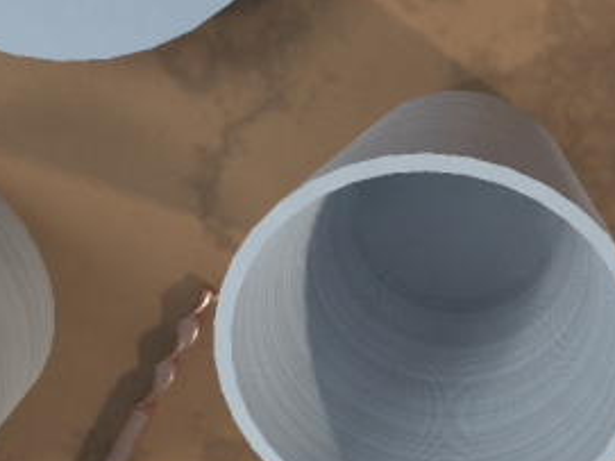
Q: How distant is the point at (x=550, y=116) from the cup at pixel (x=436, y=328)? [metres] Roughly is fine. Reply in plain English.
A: 0.06 meters or so.
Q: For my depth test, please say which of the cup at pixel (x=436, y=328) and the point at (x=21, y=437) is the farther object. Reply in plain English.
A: The point at (x=21, y=437) is deeper.
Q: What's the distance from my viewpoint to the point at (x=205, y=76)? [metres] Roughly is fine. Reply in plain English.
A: Estimated at 0.26 meters.
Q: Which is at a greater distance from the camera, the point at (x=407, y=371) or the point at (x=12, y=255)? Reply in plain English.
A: The point at (x=12, y=255) is deeper.
